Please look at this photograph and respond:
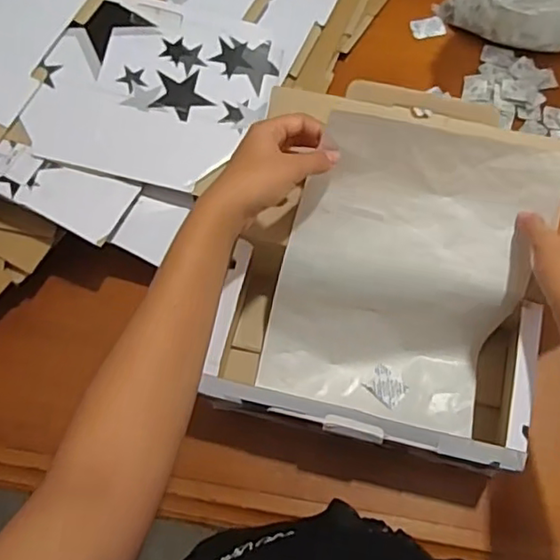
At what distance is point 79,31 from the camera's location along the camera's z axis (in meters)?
0.617

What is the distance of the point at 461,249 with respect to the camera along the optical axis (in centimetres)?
52.5

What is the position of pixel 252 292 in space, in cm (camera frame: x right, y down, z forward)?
(-2.9, 1.4, 64.5)

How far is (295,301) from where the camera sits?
0.577 m

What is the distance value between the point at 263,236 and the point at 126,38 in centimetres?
26.1

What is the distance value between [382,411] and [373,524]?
145mm

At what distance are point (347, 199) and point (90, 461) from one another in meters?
0.304

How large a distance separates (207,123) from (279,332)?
0.745ft

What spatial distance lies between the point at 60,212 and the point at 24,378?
0.181 m

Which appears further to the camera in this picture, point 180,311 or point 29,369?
point 29,369

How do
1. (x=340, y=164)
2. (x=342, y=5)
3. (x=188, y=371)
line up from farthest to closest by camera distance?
(x=342, y=5), (x=340, y=164), (x=188, y=371)

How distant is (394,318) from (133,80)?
0.358 m

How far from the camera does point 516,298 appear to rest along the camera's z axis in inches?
20.70

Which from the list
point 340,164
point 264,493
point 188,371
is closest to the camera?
point 188,371

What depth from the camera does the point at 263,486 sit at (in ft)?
1.902

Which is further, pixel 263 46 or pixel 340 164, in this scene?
pixel 263 46

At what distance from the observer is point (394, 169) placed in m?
0.511

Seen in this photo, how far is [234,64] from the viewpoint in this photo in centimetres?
62.9

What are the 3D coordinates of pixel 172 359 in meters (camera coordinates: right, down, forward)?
(-0.071, 0.052, 0.395)

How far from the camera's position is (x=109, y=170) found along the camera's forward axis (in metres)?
0.604

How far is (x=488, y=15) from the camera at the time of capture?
2.307 ft

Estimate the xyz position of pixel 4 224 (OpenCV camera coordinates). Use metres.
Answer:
(-0.279, -0.056, 0.617)
